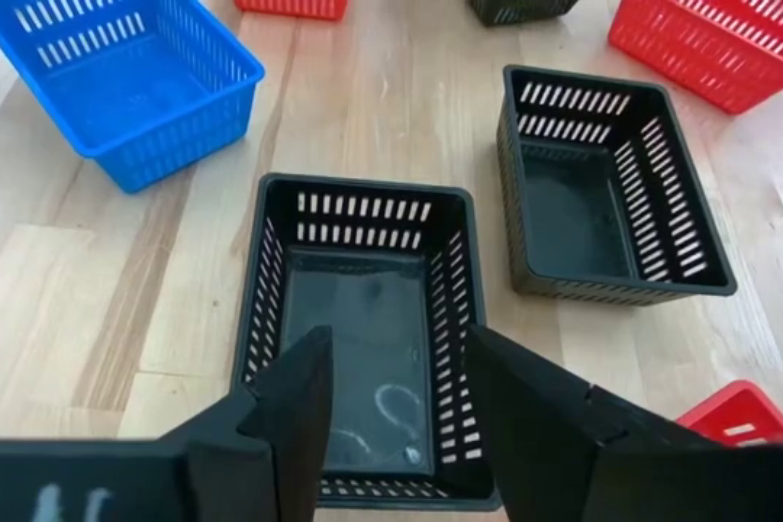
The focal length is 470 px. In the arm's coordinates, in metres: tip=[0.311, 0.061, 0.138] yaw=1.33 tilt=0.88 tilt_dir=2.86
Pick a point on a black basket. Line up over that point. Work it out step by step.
Black basket: at (609, 225)
Going straight down, the gripper lands at: (360, 444)
Offset right in the image ≈ 0.167 m
Offset up in the image ≈ 0.139 m
Image right, in the arm's axes = (cos(yaw), sin(yaw)) = (cos(1.33), sin(1.33)) = (0.238, 0.971)
Image up, in the arm's axes = (-sin(yaw), cos(yaw)) = (-0.971, 0.238)
Move = offset right × image right + offset up × image up = 0.167 × (0.238, 0.971) + 0.139 × (-0.971, 0.238) = (-0.095, 0.195) m
Target = tip + move = (0.311, 0.061) + (-0.095, 0.195) = (0.216, 0.256) m
Distance to move = √((-0.095)² + 0.195²) = 0.217 m
Lined up already (within 0.02 m)? 0.217 ≥ 0.02, so no
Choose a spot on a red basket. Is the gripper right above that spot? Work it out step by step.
Red basket: at (730, 45)
Going straight down, the gripper lands at: (360, 444)
Offset right in the image ≈ 0.274 m
Offset up in the image ≈ 0.274 m
Image right, in the arm's axes = (cos(yaw), sin(yaw)) = (cos(1.33), sin(1.33)) = (0.238, 0.971)
Image up, in the arm's axes = (-sin(yaw), cos(yaw)) = (-0.971, 0.238)
Move = offset right × image right + offset up × image up = 0.274 × (0.238, 0.971) + 0.274 × (-0.971, 0.238) = (-0.201, 0.331) m
Target = tip + move = (0.311, 0.061) + (-0.201, 0.331) = (0.110, 0.392) m
Distance to move = √((-0.201)² + 0.331²) = 0.387 m
Lined up (within 0.02 m)? 0.387 ≥ 0.02, so no
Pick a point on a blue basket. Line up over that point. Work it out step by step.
Blue basket: at (139, 73)
Going straight down, the gripper lands at: (360, 444)
Offset right in the image ≈ -0.157 m
Offset up in the image ≈ 0.247 m
Image right, in the arm's axes = (cos(yaw), sin(yaw)) = (cos(1.33), sin(1.33)) = (0.238, 0.971)
Image up, in the arm's axes = (-sin(yaw), cos(yaw)) = (-0.971, 0.238)
Move = offset right × image right + offset up × image up = -0.157 × (0.238, 0.971) + 0.247 × (-0.971, 0.238) = (-0.277, -0.094) m
Target = tip + move = (0.311, 0.061) + (-0.277, -0.094) = (0.034, -0.033) m
Distance to move = √((-0.277)² + (-0.094)²) = 0.293 m
Lined up already (within 0.02 m)? 0.293 ≥ 0.02, so no
